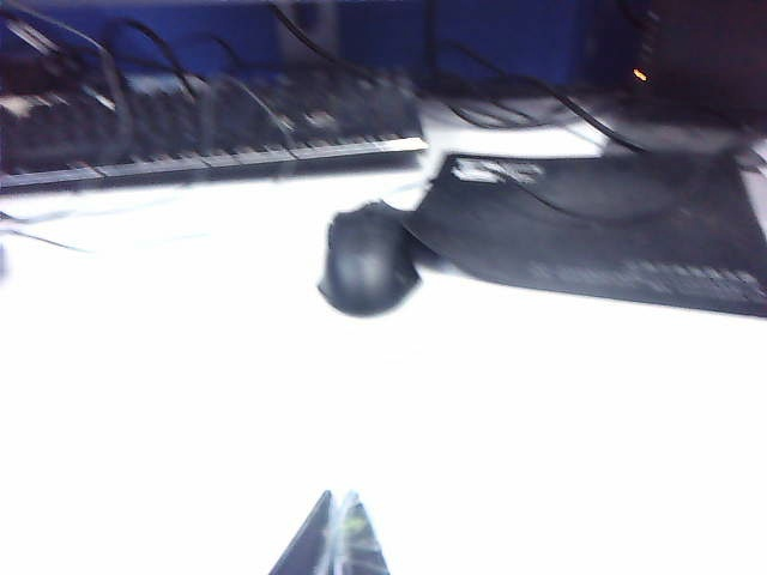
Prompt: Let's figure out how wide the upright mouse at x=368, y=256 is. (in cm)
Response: Approximately 5.5 cm

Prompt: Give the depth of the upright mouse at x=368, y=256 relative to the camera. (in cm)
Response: Approximately 33.6 cm

